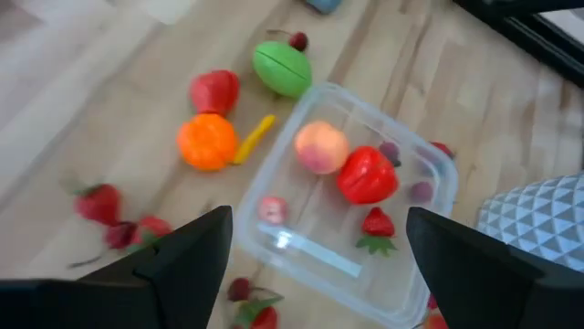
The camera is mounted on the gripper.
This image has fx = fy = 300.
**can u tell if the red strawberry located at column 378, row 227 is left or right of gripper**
right

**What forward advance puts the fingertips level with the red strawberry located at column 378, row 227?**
15.6 cm

